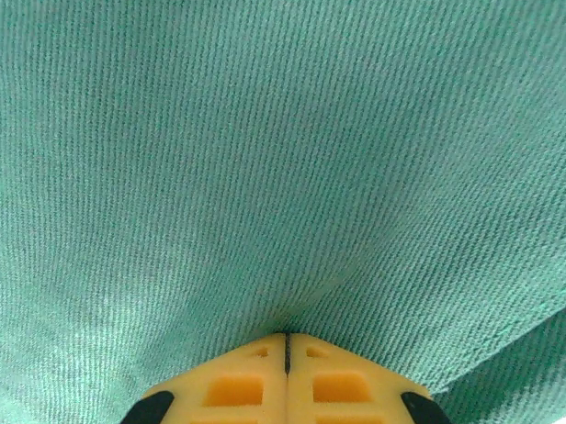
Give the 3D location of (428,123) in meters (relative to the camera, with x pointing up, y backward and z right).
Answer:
(0.017, -0.071, 0.029)

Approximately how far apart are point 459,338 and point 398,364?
0.049 feet

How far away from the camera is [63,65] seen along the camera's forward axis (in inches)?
2.96

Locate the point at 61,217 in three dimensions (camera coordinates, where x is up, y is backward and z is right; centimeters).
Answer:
(-0.1, -8.7, -5.4)

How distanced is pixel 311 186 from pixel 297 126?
0.044 feet

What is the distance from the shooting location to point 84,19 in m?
0.072

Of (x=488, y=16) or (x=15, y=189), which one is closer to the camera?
(x=488, y=16)

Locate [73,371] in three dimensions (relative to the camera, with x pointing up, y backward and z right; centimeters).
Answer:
(-4.5, -10.0, -5.9)

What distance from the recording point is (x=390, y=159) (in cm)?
7.4

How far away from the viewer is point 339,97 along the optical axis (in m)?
0.073

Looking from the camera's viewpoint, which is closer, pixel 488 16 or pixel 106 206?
pixel 488 16

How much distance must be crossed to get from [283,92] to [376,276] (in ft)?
0.149

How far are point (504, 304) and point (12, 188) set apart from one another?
114 mm

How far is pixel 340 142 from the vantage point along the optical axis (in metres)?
0.075

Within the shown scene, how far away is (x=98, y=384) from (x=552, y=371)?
114mm

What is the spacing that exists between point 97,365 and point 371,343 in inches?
2.93

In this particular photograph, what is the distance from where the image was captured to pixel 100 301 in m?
0.091

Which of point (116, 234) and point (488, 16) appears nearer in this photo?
point (488, 16)

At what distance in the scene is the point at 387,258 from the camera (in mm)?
81

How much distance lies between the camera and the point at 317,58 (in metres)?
0.070

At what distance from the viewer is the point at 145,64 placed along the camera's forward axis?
75 millimetres
